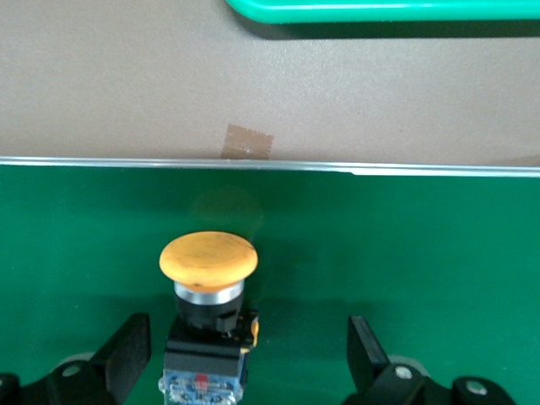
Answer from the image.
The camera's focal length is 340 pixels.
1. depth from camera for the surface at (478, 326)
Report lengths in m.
roughly 0.16m
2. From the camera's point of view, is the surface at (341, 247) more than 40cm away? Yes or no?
no
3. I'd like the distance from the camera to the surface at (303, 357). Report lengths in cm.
roughly 17cm
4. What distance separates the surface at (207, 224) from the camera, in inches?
roughly 6in
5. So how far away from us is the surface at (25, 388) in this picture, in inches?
roughly 4in
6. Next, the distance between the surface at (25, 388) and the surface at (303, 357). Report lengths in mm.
roughly 113mm
